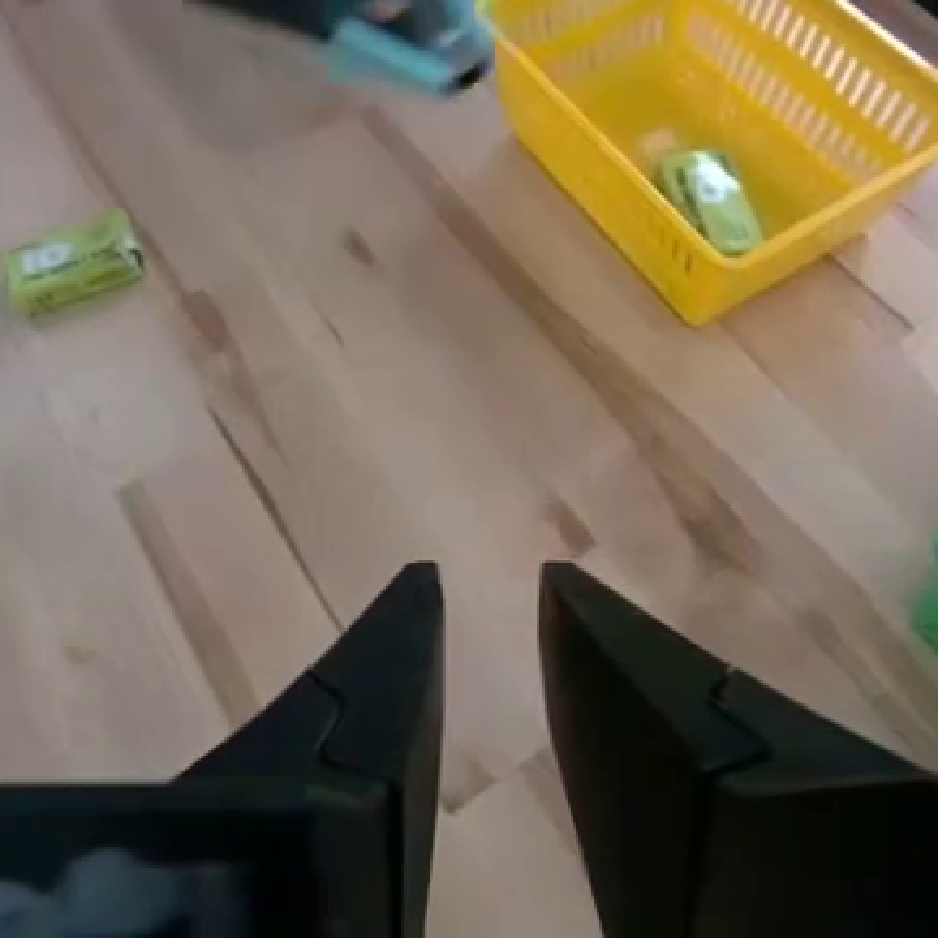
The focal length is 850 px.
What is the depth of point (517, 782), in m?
0.250
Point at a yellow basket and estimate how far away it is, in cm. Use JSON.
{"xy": [777, 82], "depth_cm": 33.6}
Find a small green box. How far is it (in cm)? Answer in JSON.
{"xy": [63, 269], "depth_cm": 33.4}
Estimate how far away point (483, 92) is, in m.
0.376
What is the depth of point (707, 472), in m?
0.289
